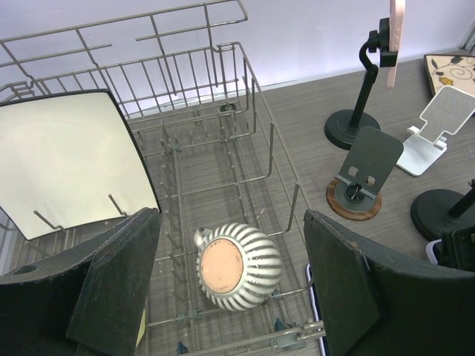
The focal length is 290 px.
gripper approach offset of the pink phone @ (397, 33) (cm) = 32.3
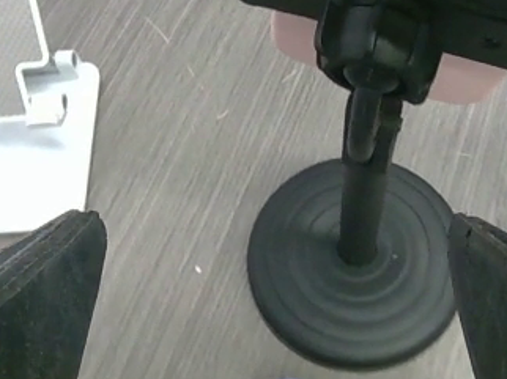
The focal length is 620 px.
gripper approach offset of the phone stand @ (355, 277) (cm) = 6.4
